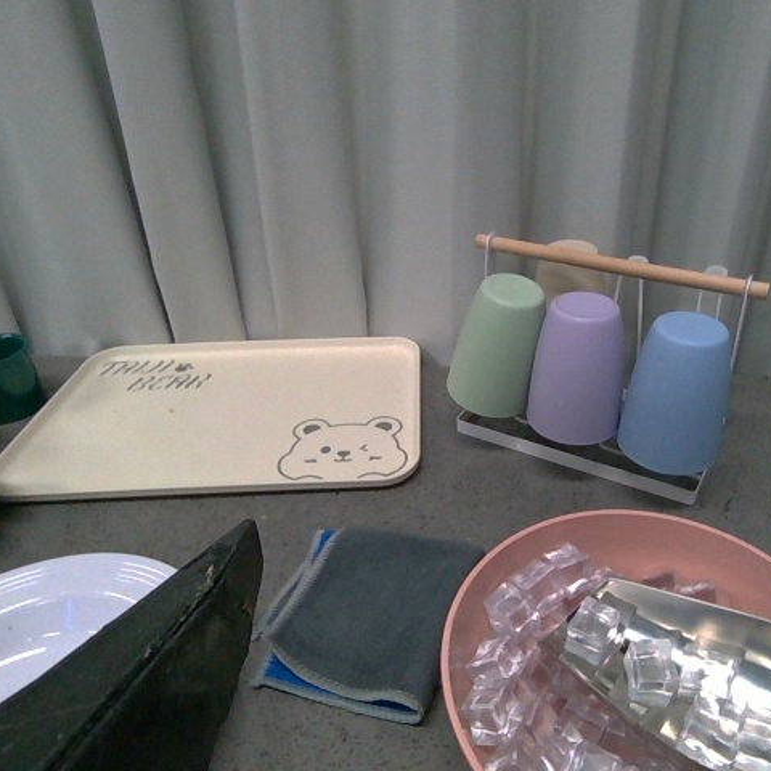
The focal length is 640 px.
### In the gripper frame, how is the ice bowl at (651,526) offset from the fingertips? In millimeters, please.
right 105 mm, down 187 mm, forward 212 mm

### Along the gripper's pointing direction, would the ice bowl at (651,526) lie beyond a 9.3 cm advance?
yes

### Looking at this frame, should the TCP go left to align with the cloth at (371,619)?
yes

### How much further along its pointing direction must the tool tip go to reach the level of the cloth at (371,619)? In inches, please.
8.3 in

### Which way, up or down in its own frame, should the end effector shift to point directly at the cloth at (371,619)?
down

